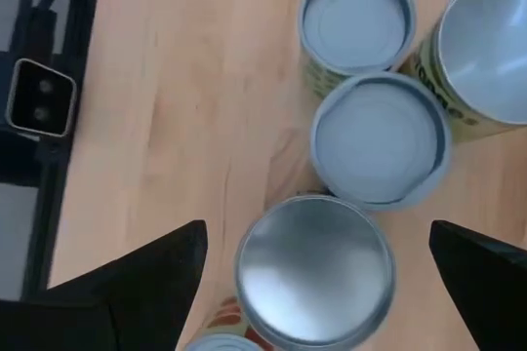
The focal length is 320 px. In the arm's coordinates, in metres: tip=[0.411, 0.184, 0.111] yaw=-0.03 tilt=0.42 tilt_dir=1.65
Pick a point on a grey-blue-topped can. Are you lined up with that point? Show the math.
Grey-blue-topped can: pixel (379, 138)
Going straight down, the gripper lands at: (321, 225)
Offset right in the picture ≈ 0.029 m
Offset up in the picture ≈ 0.039 m
Picture right, in the arm's axes = (cos(yaw), sin(yaw)) = (cos(-0.03), sin(-0.03)) = (1.000, -0.030)
Picture up, in the arm's axes = (-sin(yaw), cos(yaw)) = (0.030, 1.000)
Move = offset right · picture right + offset up · picture up = 0.029 · (1.000, -0.030) + 0.039 · (0.030, 1.000) = (0.030, 0.038) m
New position = tip + move = (0.411, 0.184) + (0.030, 0.038) = (0.441, 0.222) m
Length of the move = √(0.030² + 0.038²) = 0.048 m
Lined up (within 0.02 m)? 0.048 ≥ 0.02, so no
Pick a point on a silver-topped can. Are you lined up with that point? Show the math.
Silver-topped can: pixel (313, 267)
Going straight down, the gripper lands at: (321, 225)
Offset right in the picture ≈ -0.002 m
Offset up in the picture ≈ -0.017 m
Picture right, in the arm's axes = (cos(yaw), sin(yaw)) = (cos(-0.03), sin(-0.03)) = (1.000, -0.030)
Picture up, in the arm's axes = (-sin(yaw), cos(yaw)) = (0.030, 1.000)
Move = offset right · picture right + offset up · picture up = -0.002 · (1.000, -0.030) + (-0.017) · (0.030, 1.000) = (-0.003, -0.017) m
New position = tip + move = (0.411, 0.184) + (-0.003, -0.017) = (0.408, 0.167) m
Length of the move = √((-0.003)² + (-0.017)²) = 0.017 m
Lined up (within 0.02 m)? 0.017 < 0.02, so yes
